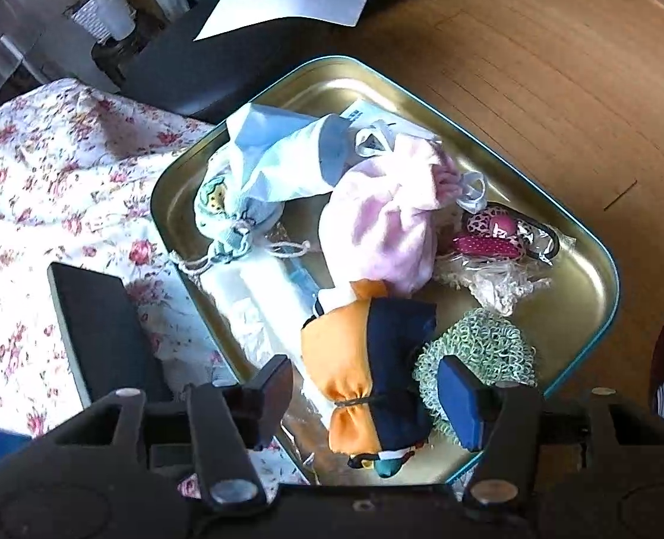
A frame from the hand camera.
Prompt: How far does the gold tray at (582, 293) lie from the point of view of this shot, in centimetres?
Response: Roughly 21.5 centimetres.

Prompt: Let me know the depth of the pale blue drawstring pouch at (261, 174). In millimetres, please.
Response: Roughly 229 millimetres.

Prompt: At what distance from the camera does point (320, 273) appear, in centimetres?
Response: Roughly 26.2 centimetres.

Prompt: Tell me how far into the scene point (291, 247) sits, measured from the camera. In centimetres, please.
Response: Roughly 26.6 centimetres.

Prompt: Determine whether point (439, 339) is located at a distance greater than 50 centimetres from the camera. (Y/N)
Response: N.

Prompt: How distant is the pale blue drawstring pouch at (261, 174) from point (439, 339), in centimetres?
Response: Roughly 12.3 centimetres.

